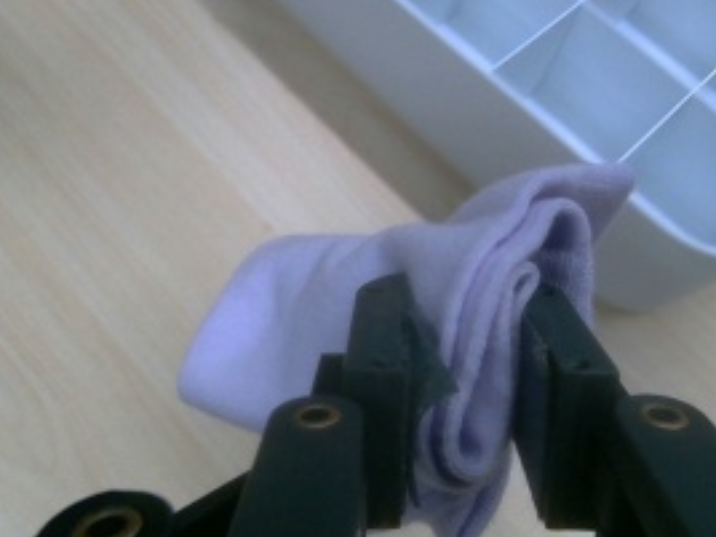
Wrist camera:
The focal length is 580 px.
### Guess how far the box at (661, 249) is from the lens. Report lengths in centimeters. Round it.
19

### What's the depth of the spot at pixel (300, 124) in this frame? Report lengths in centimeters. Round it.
29

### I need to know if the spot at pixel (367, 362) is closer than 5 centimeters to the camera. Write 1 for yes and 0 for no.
0

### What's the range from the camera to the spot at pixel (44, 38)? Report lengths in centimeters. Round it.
30

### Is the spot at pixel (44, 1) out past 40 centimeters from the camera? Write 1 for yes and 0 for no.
0

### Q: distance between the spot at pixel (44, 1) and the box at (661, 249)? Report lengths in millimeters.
313

